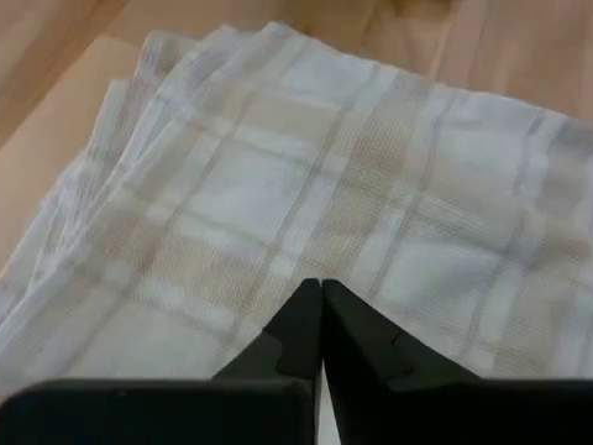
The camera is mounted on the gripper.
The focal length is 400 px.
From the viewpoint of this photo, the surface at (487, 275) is 17.9 cm away.
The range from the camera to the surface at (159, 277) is 17.2 cm.
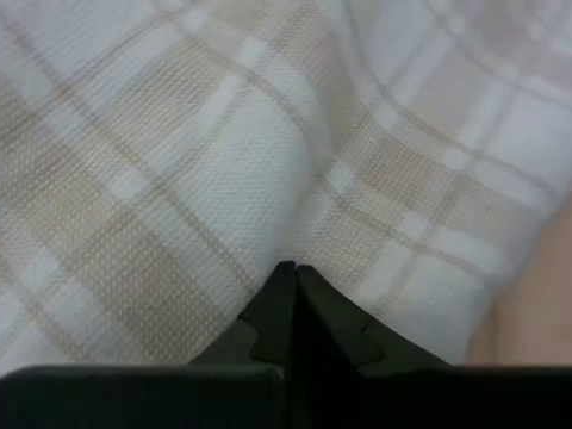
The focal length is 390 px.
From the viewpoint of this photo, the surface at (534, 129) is 13.0 cm away.
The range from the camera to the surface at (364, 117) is 12.2 cm.
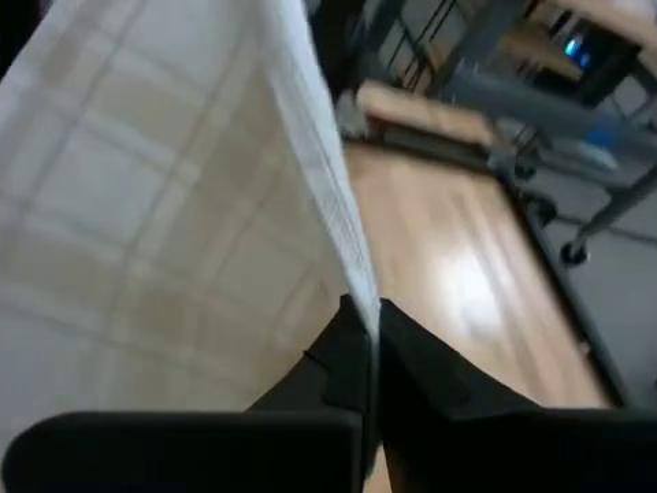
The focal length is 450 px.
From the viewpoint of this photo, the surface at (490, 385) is 6.6 cm away.
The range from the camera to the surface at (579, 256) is 204.5 cm.
